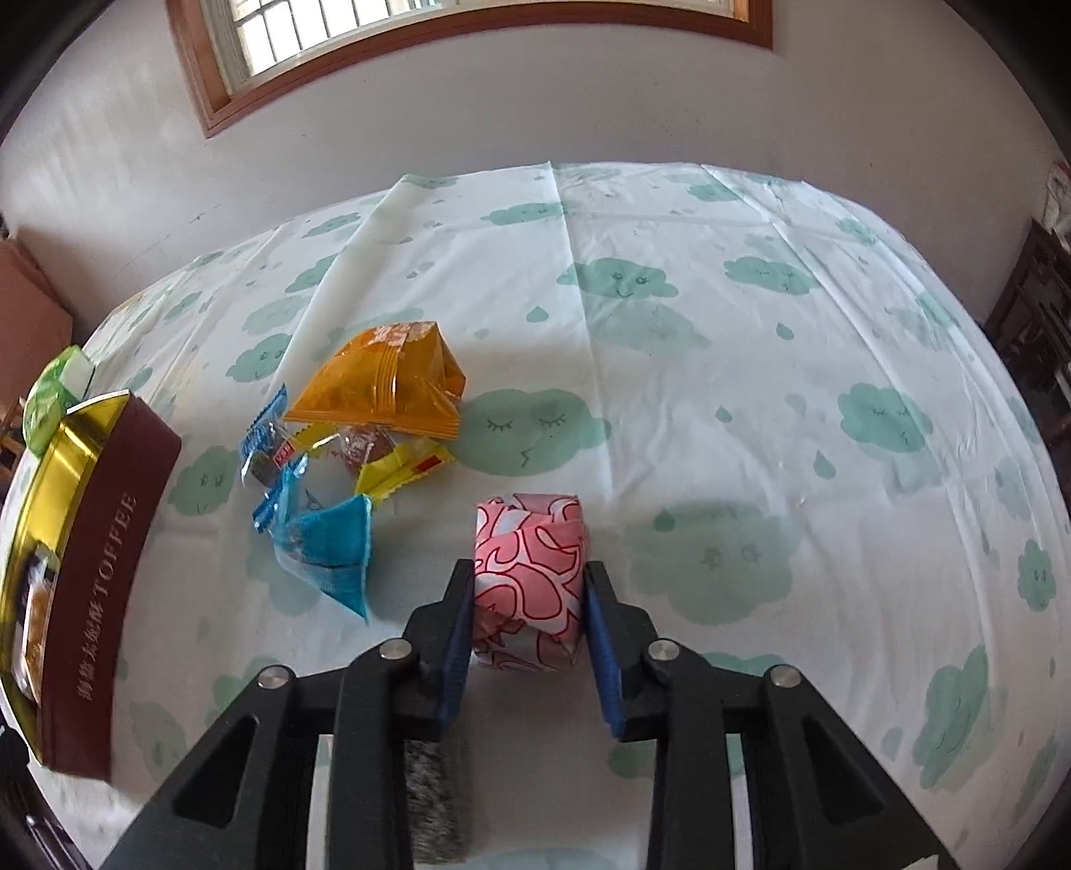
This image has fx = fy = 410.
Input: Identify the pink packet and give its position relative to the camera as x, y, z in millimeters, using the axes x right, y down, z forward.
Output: 1, 28, 105
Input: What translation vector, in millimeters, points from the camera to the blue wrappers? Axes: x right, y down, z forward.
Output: -63, 26, 118
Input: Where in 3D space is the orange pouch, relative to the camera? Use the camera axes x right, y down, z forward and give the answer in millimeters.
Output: -53, -27, 143
